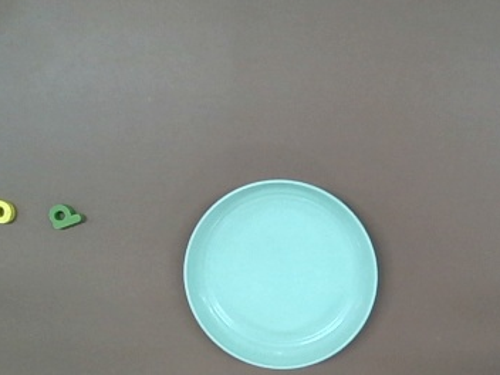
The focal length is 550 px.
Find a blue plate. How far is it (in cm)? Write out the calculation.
Pixel: (280, 260)
Edges: (185, 274), (377, 274)
Size in pixels = 377 - 185 = 192 px
Physical size: about 19.8 cm
Depth = focal length * physical size / size in pixels = 550 * 19.8 / 192 = 56.7 cm
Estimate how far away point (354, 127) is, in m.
0.56
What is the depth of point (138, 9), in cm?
54.5
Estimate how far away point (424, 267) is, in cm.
58.2
